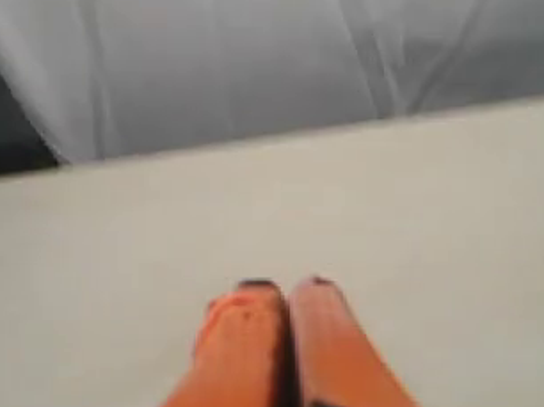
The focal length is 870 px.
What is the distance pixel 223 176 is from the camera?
2.141 ft

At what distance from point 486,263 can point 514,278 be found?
0.79 inches

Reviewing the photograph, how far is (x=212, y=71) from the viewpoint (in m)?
0.739

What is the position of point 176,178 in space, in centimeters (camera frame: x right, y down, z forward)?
(-7.1, -1.9, 65.7)

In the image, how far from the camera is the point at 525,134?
651 millimetres

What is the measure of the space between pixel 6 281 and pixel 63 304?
0.167 feet

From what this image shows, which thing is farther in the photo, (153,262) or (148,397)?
(153,262)

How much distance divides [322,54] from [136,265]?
264 mm

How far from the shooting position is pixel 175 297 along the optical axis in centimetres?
56.2

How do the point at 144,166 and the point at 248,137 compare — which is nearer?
the point at 144,166

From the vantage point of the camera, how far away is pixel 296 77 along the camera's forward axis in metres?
0.755

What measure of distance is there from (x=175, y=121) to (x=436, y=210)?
0.266 metres

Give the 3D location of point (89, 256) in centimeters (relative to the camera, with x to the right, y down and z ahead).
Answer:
(-12.3, 3.6, 60.2)

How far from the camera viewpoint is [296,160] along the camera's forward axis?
65.8 centimetres

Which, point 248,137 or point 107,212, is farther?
point 248,137

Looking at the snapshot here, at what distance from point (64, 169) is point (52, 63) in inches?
3.88

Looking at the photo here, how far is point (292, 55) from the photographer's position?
29.12 inches

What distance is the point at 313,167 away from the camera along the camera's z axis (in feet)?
2.125

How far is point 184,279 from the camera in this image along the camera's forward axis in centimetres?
57.4

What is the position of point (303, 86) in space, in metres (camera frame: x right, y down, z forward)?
(0.027, -0.103, 0.761)

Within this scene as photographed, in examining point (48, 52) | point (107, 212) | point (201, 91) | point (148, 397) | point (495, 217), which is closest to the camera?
point (148, 397)

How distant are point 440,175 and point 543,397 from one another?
7.62 inches

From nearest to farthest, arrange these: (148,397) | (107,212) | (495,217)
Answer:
(148,397)
(495,217)
(107,212)
